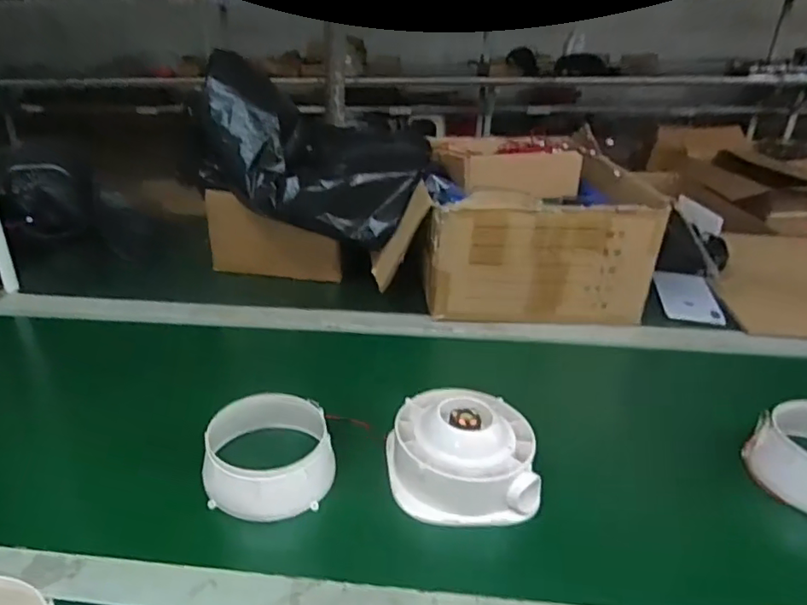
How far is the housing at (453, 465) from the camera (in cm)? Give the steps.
Opposite edges: (385, 452), (536, 452)
Physical size ≈ 14.5 cm
Size in pixels = 536 - 385 = 151 px
Focal length ≈ 580 px
Depth = focal length × physical size / size in pixels = 580 × 14.5 / 151 = 55.7 cm
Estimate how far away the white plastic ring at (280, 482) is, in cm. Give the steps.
Opposite edges: (202, 463), (336, 463)
Physical size ≈ 12.6 cm
Size in pixels = 336 - 202 = 134 px
Depth = focal length × physical size / size in pixels = 580 × 12.6 / 134 = 54.5 cm
